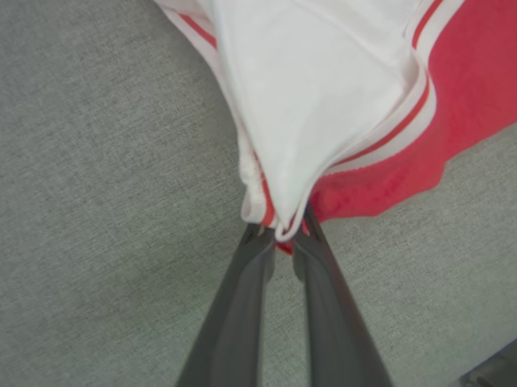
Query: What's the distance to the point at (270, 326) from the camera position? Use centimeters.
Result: 13.3 cm
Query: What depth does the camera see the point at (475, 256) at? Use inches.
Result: 5.3 in
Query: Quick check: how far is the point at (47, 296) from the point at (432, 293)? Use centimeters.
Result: 19.2 cm
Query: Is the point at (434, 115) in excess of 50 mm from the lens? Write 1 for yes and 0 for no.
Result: 1
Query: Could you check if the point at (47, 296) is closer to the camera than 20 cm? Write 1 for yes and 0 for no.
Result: 1
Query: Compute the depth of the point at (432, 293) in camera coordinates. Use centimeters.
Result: 13.7 cm
